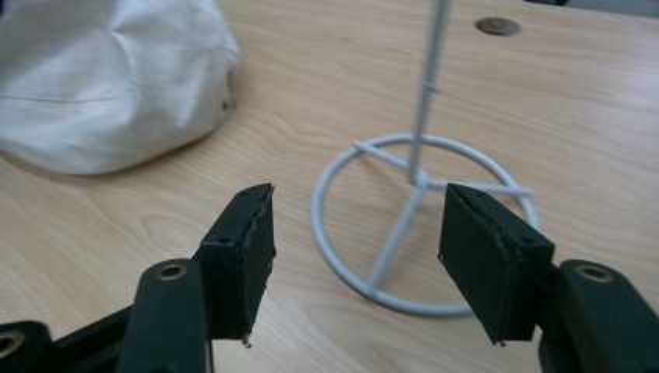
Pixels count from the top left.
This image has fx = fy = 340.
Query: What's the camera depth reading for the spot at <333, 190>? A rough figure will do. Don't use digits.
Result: twenty-three centimetres
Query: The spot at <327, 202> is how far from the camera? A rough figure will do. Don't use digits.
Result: twenty-two centimetres
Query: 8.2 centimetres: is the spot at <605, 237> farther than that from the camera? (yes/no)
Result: yes
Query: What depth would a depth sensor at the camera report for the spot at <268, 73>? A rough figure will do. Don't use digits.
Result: thirty-three centimetres
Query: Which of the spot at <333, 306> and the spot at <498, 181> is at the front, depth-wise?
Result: the spot at <333, 306>
